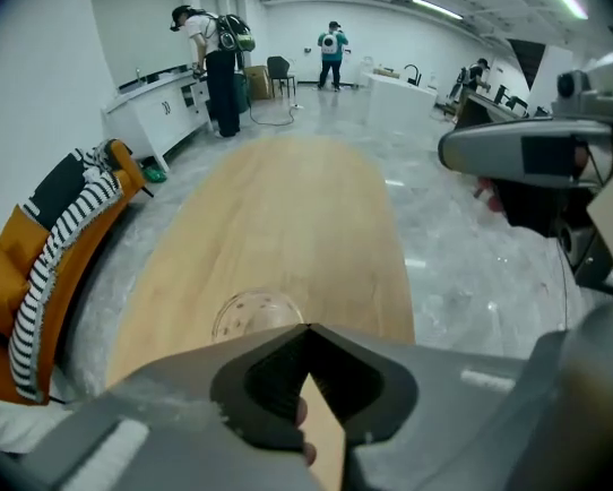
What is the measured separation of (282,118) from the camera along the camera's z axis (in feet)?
6.12

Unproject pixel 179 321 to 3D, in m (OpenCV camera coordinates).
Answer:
(-0.200, 0.123, 0.219)

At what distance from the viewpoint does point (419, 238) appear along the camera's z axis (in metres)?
0.85

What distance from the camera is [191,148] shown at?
4.879ft

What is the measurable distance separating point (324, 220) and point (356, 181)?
15.8 centimetres

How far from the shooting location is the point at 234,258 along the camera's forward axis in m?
0.28

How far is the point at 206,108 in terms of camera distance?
148.7cm

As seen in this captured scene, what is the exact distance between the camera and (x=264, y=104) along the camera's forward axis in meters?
2.34

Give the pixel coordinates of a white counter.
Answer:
(157, 114)

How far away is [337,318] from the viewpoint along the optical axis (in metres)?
0.24

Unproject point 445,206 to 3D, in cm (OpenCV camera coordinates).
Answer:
(97.5, -26.5, 99.1)

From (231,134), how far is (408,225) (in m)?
1.91

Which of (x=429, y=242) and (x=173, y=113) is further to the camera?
(x=173, y=113)

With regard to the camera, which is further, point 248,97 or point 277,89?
point 277,89

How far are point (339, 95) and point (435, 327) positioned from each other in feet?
13.21

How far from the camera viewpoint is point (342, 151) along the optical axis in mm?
485

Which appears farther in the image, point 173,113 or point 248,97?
point 248,97

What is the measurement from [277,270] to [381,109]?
221.5cm
